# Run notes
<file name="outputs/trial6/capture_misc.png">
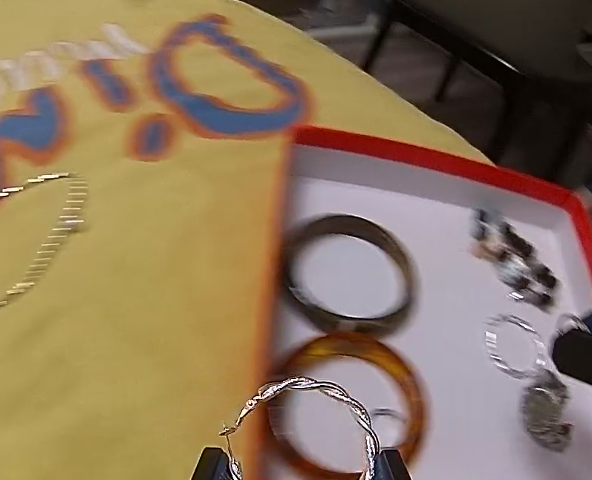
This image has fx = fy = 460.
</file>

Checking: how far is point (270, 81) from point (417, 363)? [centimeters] That's roughly 26.6 centimeters.
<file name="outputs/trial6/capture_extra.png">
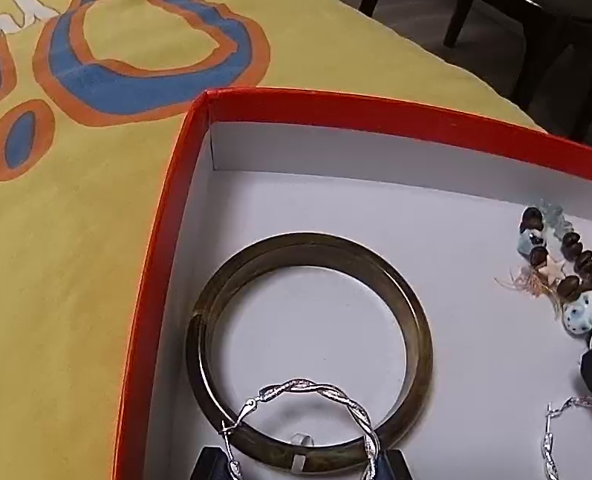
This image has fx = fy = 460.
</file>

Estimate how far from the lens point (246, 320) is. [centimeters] I'd say 14.1 centimeters.
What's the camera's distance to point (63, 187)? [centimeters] Its depth is about 16.7 centimeters.
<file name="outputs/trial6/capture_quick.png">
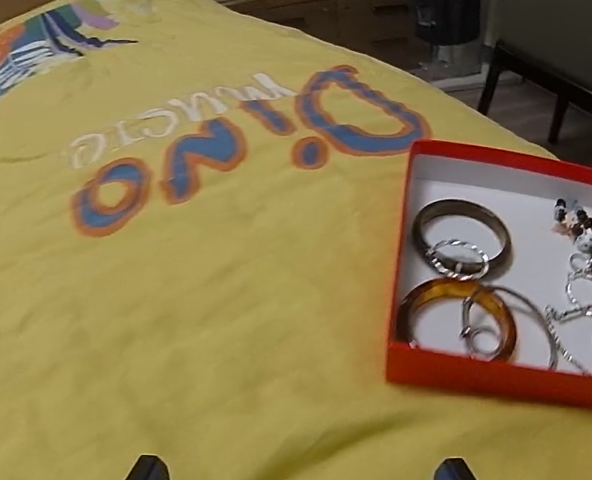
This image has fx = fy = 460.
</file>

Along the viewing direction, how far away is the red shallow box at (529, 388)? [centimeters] I'd estimate 21.2 centimeters.
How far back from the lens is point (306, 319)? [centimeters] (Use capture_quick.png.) It's roughly 27.9 centimeters from the lens.
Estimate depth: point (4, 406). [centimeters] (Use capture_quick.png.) I'd say 24.3 centimeters.
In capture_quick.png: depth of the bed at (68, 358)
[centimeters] Roughly 26.8 centimeters from the viewpoint.
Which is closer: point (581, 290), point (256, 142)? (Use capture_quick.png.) Point (581, 290) is closer to the camera.
